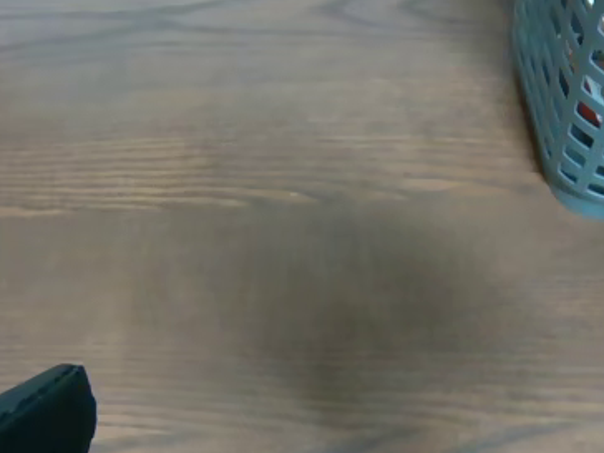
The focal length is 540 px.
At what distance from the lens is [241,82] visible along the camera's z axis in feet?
1.782

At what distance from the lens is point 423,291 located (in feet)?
1.320

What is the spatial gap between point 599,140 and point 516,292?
0.127m

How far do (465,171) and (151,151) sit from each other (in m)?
0.285

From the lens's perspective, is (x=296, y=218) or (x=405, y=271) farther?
(x=296, y=218)

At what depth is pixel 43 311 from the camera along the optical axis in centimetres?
43.8

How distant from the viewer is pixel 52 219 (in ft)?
1.584

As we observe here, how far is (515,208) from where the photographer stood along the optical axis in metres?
0.428

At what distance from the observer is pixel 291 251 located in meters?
0.436

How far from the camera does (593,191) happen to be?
37.7 cm

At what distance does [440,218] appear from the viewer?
433mm

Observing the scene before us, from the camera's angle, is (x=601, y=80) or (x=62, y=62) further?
(x=62, y=62)

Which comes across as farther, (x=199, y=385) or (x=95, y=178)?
(x=95, y=178)

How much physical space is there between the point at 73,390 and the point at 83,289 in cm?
38.1

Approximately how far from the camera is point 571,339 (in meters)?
0.368

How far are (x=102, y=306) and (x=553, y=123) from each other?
0.369m

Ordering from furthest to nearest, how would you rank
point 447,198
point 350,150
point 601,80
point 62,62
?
point 62,62
point 350,150
point 447,198
point 601,80

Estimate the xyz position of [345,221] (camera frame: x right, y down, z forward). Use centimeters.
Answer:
(3.7, -0.4, 44.4)

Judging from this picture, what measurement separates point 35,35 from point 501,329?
1.909 ft

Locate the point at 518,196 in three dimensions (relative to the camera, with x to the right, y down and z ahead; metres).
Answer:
(0.181, -0.025, 0.434)

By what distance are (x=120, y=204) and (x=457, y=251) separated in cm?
28.9

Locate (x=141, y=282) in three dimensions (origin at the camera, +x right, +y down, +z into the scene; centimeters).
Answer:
(-12.5, 4.4, 43.9)

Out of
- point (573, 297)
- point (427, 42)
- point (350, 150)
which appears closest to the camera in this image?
point (573, 297)
